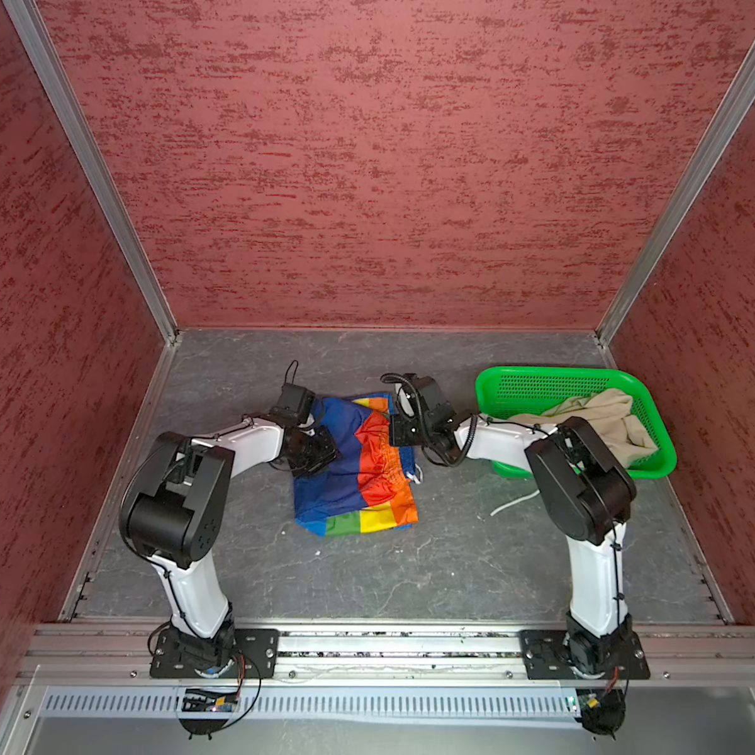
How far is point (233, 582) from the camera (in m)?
0.832
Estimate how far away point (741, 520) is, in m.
0.824
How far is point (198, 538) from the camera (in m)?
0.495
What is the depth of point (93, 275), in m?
0.935
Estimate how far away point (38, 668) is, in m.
0.737
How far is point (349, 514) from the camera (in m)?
0.871
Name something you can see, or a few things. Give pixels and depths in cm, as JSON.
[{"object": "aluminium front rail", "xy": [53, 652], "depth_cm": 77.2}, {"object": "white perforated vent strip", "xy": [309, 704], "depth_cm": 71.3}]
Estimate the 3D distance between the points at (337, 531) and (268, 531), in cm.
13.9
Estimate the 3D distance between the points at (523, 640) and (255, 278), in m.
0.951
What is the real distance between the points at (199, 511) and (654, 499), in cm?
91.0
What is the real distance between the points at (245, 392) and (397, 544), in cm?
51.6
